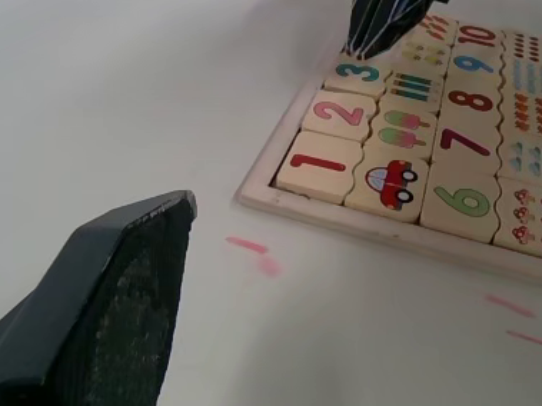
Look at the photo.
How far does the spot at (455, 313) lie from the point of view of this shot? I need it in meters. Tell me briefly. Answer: Seen from the camera, the spot at (455, 313) lies at a depth of 0.179 m.
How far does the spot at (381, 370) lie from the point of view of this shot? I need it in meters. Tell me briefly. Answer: Seen from the camera, the spot at (381, 370) lies at a depth of 0.166 m.
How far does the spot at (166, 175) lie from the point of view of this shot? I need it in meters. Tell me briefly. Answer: Seen from the camera, the spot at (166, 175) lies at a depth of 0.220 m.
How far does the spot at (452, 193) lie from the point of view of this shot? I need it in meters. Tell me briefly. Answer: Seen from the camera, the spot at (452, 193) lies at a depth of 0.214 m.
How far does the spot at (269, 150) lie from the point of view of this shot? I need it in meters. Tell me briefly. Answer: Seen from the camera, the spot at (269, 150) lies at a depth of 0.232 m.
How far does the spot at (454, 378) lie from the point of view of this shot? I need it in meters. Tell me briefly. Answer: Seen from the camera, the spot at (454, 378) lies at a depth of 0.164 m.
